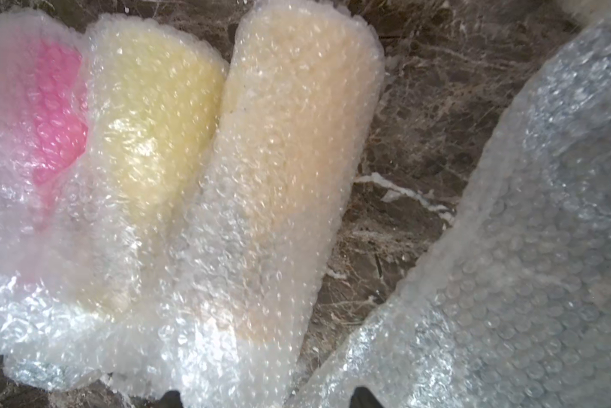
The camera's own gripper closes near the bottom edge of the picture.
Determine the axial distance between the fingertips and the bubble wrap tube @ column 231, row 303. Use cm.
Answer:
approximately 6 cm
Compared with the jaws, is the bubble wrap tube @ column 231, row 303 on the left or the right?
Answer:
left
